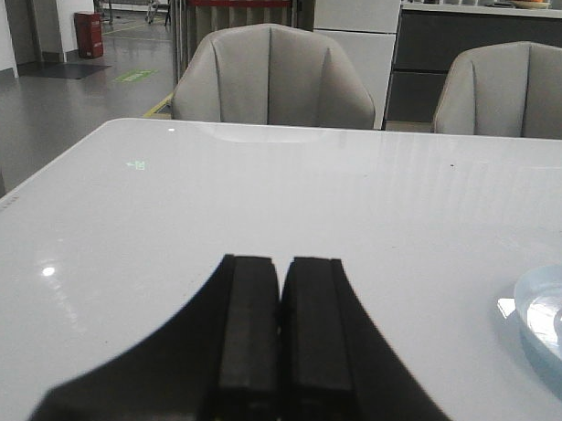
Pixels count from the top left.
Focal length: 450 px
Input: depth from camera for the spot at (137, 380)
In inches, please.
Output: 2.7 inches
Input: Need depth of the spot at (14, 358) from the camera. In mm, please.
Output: 334 millimetres
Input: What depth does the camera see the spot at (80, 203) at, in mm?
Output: 557 millimetres
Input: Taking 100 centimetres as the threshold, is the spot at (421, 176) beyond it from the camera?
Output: nope
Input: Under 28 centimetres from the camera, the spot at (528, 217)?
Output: nope
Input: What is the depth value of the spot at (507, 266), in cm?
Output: 46.9 centimetres
